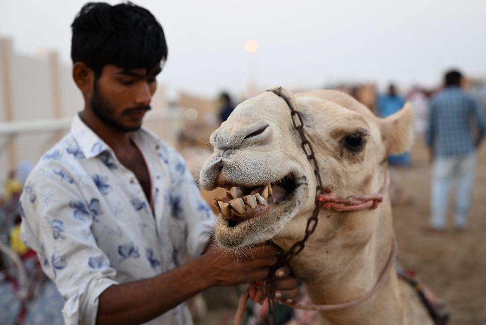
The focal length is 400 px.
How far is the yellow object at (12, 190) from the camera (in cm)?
370.9
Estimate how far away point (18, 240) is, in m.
3.19
